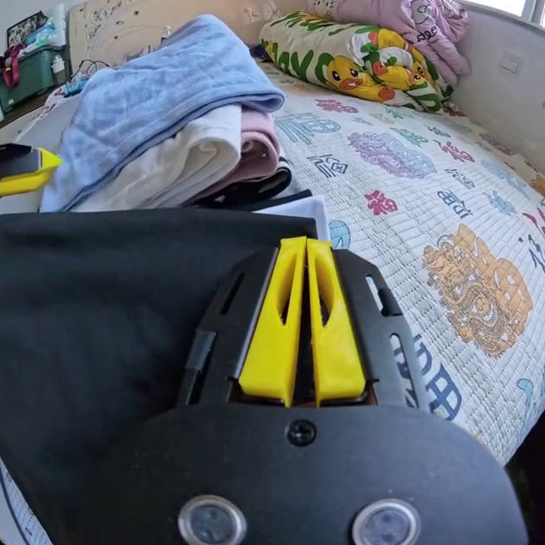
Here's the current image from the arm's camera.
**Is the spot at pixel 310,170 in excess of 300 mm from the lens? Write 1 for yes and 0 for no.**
1

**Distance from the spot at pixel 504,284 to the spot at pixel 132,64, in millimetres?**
1033

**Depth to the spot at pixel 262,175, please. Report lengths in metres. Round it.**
0.35

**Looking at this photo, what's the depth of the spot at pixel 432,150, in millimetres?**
791

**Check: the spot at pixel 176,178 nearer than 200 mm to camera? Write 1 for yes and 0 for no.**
0

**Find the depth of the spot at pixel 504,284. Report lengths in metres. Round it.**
0.40

